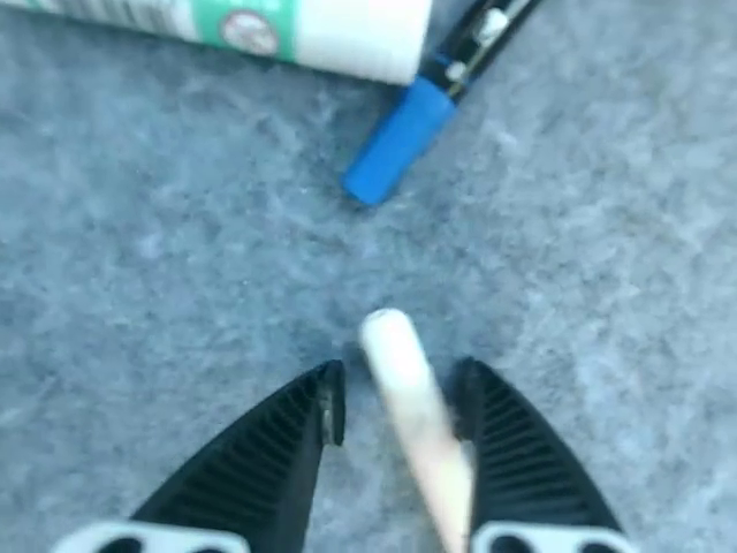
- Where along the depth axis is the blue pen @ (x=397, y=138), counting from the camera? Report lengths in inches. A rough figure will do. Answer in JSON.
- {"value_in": 4}
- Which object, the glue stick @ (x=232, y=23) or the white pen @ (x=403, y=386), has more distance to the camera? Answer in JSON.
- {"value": "white pen"}
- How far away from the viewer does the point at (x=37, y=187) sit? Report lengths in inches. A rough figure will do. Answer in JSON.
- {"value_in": 5}
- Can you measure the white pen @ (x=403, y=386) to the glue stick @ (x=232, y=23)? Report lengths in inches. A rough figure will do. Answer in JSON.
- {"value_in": 3}
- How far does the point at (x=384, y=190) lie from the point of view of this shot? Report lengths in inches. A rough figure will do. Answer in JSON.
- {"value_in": 4}
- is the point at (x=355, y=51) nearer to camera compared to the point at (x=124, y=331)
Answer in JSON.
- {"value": true}
